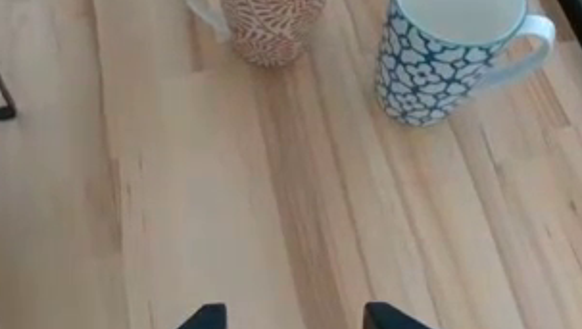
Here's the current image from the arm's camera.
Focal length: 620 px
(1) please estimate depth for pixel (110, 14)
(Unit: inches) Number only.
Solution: 20.4
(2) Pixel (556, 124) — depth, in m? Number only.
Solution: 0.506
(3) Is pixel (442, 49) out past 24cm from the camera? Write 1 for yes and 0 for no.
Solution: 1
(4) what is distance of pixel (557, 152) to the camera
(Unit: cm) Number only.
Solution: 49.3
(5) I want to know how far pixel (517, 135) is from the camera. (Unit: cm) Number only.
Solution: 49.8
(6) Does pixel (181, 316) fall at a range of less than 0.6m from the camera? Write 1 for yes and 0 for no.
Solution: 1
